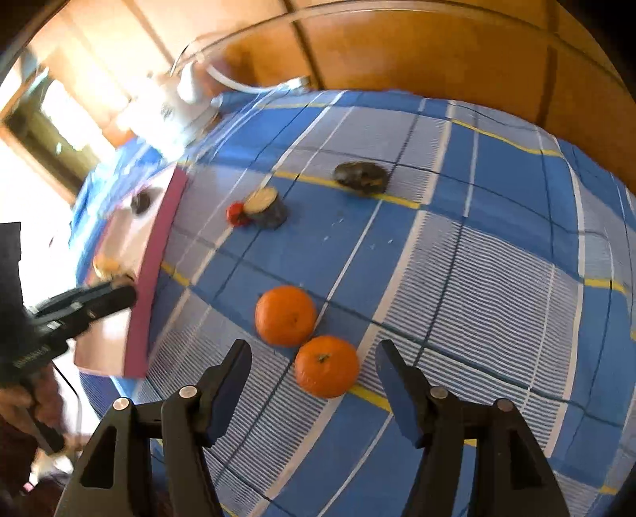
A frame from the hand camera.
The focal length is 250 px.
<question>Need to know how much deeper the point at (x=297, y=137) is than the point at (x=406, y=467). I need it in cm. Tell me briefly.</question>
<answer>About 16.7 centimeters further away.</answer>
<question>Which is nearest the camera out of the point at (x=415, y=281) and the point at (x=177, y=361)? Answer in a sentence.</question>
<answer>That's the point at (x=415, y=281).</answer>
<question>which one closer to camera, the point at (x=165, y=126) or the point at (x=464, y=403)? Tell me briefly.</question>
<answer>the point at (x=464, y=403)</answer>
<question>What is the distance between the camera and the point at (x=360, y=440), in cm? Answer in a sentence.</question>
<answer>Its depth is about 13.3 centimeters.</answer>
